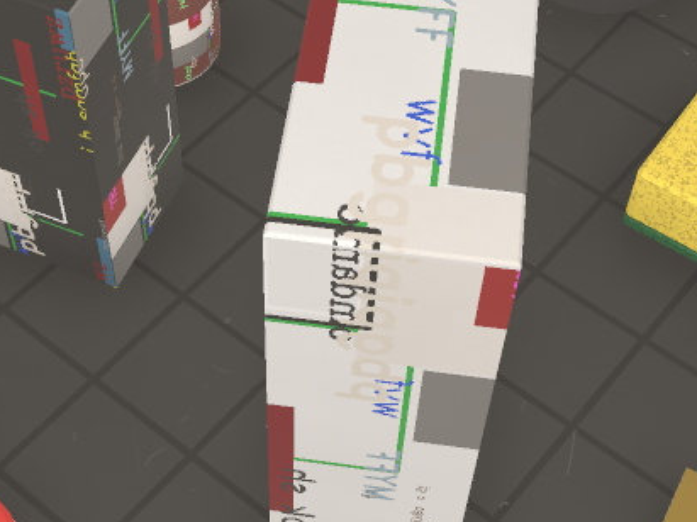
Please report the distance between the lens and the box at (401, 211).
29.9 cm
Give the 3D distance separating the box at (401, 211) and the spot at pixel (323, 117).
3.1 cm
Determine whether the spot at pixel (438, 431) is positioned at a distance of less than 20 cm from the camera. Return a boolean.
false
How far from the camera would you say the spot at pixel (512, 53) is?
32.7 cm
Camera distance of the spot at pixel (94, 363)?
60.4 cm
Quick one: depth of the spot at pixel (114, 246)?
60.7 cm
Looking at this photo, what's the depth of the spot at pixel (323, 117)?
31.3 cm
What's the depth to the spot at pixel (694, 82)?
71.3 cm
